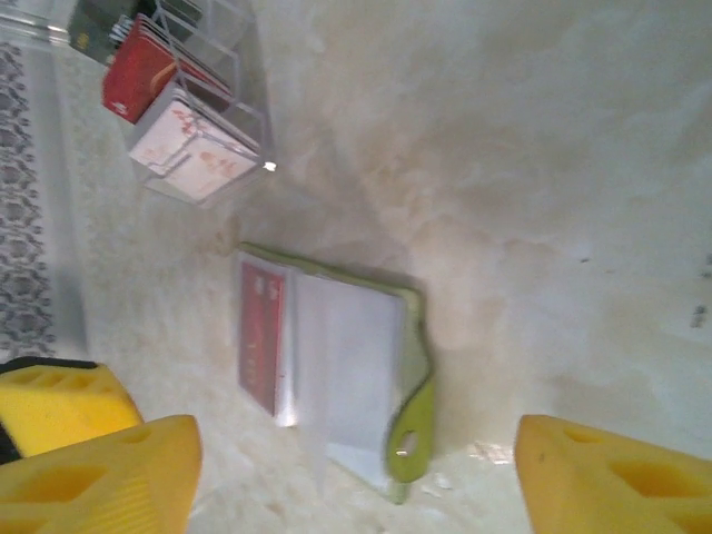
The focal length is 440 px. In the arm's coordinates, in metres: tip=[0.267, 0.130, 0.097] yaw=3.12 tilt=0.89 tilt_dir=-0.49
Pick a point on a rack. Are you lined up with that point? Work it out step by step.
Rack: pixel (246, 106)
Spot straight below the gripper: (544, 356)
Gap right in the picture ~ -0.168 m
Gap up in the picture ~ 0.116 m
Picture right, in the arm's axes = (cos(yaw), sin(yaw)) = (cos(3.12), sin(3.12)) = (-1.000, 0.022)
Picture up, in the arm's axes = (-sin(yaw), cos(yaw)) = (-0.022, -1.000)
Move = gap right * picture right + gap up * picture up = -0.168 * (-1.000, 0.022) + 0.116 * (-0.022, -1.000) = (0.165, -0.120) m
New position = tip + move = (0.267, 0.130) + (0.165, -0.120) = (0.432, 0.010) m
Distance to move = sqrt(0.165**2 + (-0.120)**2) = 0.204 m
Lined up (within 0.02 m)? 0.204 >= 0.02, so no
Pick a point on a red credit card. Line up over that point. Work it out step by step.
Red credit card: pixel (141, 69)
Spot straight below the gripper: (544, 356)
Gap right in the picture ~ -0.200 m
Gap up in the picture ~ 0.136 m
Picture right, in the arm's axes = (cos(yaw), sin(yaw)) = (cos(3.12), sin(3.12)) = (-1.000, 0.022)
Picture up, in the arm's axes = (-sin(yaw), cos(yaw)) = (-0.022, -1.000)
Move = gap right * picture right + gap up * picture up = -0.200 * (-1.000, 0.022) + 0.136 * (-0.022, -1.000) = (0.197, -0.140) m
New position = tip + move = (0.267, 0.130) + (0.197, -0.140) = (0.464, -0.010) m
Distance to move = sqrt(0.197**2 + (-0.140)**2) = 0.242 m
Already lined up (within 0.02 m)? 0.242 >= 0.02, so no
